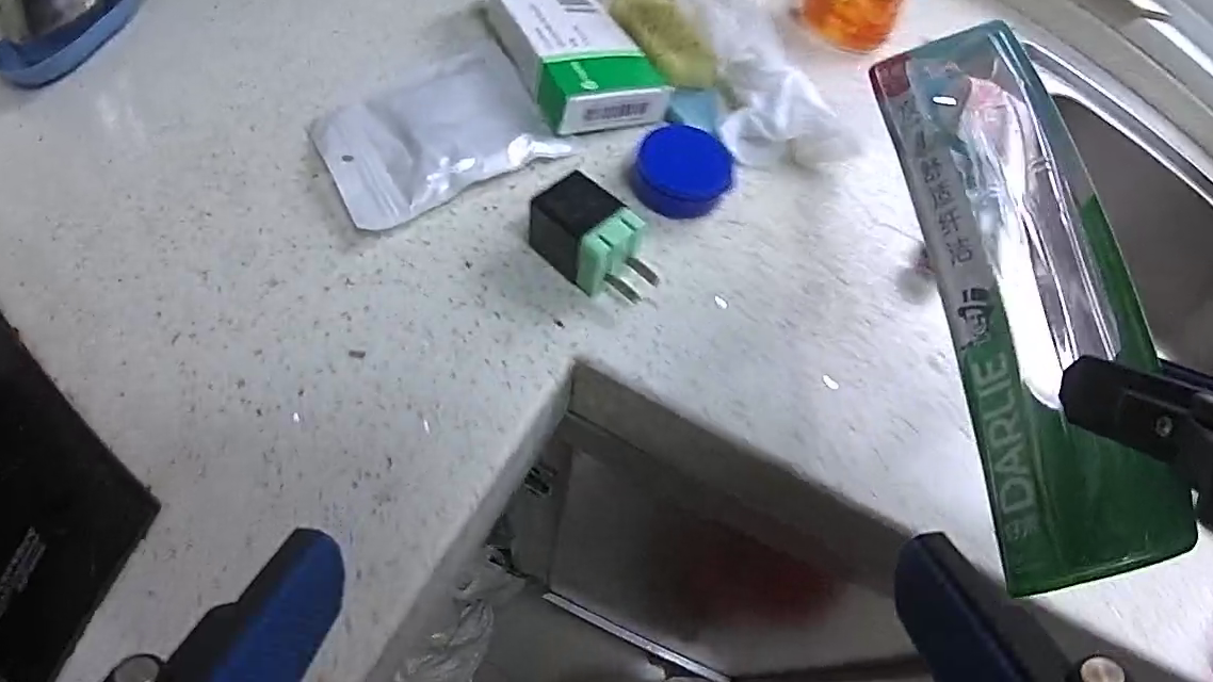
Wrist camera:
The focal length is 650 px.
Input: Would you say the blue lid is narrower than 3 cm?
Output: no
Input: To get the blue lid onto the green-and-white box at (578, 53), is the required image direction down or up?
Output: up
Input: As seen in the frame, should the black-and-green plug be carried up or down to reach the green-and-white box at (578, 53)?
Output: up
